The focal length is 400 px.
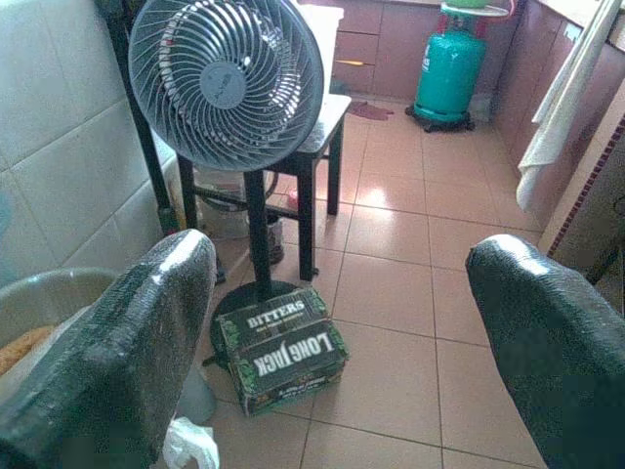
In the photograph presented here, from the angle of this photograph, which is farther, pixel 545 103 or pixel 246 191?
pixel 545 103

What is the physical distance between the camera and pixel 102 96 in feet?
2.72

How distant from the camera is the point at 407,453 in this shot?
79.0 centimetres

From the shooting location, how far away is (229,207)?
1.13m

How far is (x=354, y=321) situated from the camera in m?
1.02

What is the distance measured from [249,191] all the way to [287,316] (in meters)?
0.28

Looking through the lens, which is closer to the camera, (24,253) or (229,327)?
(24,253)

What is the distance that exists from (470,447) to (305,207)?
2.043 feet

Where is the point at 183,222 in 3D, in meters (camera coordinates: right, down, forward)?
(-0.369, -0.015, 1.124)

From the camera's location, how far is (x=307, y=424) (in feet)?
2.72

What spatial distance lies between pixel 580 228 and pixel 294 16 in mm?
1076

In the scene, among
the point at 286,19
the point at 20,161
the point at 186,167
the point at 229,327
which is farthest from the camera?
the point at 186,167

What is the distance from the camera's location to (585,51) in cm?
106.3

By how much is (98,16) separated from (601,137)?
3.996 ft

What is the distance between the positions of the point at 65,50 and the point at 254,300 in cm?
66.0

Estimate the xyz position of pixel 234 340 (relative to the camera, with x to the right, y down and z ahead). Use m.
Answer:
(-0.160, 0.229, 0.805)

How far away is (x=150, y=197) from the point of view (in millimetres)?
1035

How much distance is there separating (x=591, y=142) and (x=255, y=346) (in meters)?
1.03

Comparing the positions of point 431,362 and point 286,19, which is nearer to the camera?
point 286,19

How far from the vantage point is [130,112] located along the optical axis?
91.6 centimetres

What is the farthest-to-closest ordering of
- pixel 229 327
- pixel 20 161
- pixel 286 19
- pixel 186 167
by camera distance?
pixel 186 167 → pixel 229 327 → pixel 20 161 → pixel 286 19

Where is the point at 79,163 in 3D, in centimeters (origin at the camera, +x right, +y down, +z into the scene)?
(-46.8, -12.7, 79.2)

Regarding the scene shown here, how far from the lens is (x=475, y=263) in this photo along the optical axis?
0.10 meters
